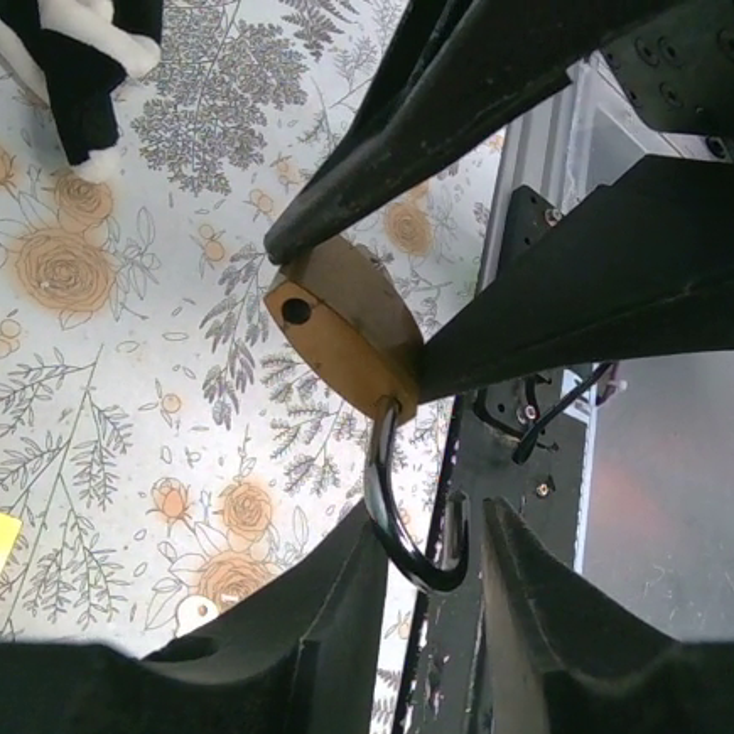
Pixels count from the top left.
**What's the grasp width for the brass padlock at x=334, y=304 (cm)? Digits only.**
3.7

